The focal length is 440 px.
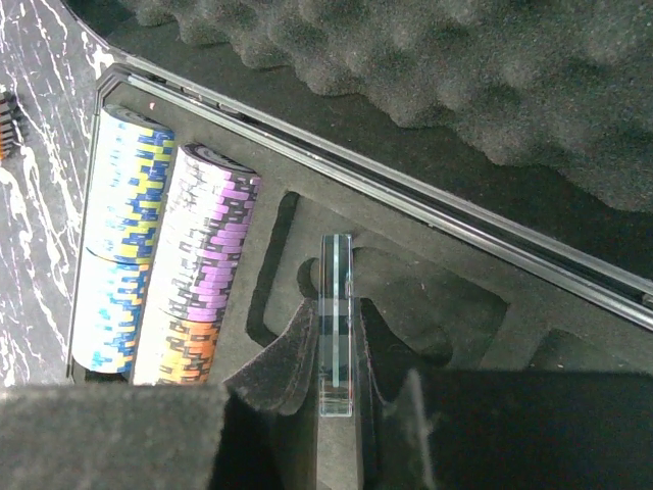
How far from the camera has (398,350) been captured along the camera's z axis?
9.6 centimetres

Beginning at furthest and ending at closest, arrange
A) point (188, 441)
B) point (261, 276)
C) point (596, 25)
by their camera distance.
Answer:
1. point (261, 276)
2. point (596, 25)
3. point (188, 441)

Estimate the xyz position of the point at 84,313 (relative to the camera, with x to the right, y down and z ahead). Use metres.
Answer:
(-0.123, 0.035, 0.228)

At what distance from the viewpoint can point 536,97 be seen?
109 mm

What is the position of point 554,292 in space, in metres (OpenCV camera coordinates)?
(0.066, 0.014, 0.124)

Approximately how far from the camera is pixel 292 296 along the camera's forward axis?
0.190 m

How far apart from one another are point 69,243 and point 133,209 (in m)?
0.187

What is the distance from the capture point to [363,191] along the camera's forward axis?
0.151 meters

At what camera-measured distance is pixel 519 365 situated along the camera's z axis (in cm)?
13.3

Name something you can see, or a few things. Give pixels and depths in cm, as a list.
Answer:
- moulded tray (442,306): 15.4 cm

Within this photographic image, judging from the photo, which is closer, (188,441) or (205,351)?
(188,441)

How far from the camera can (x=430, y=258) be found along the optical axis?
14.3cm

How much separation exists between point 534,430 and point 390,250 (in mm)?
133

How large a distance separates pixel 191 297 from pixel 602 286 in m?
0.148

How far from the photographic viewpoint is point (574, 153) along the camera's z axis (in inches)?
4.52

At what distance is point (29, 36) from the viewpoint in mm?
333

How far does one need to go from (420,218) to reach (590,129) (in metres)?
0.055

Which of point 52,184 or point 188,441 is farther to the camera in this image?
point 52,184
